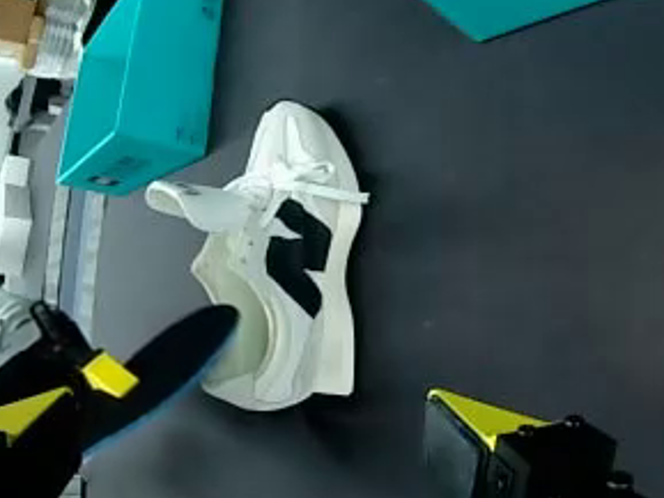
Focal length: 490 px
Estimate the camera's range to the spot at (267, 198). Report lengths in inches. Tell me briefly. The camera is separated from the spot at (267, 198) by 15.9 in.
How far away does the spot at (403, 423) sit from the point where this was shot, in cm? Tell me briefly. The spot at (403, 423) lies at roughly 36.7 cm from the camera.
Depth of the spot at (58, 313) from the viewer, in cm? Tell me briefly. From the lens, the spot at (58, 313) is about 37.3 cm away.
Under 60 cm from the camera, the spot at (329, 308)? yes
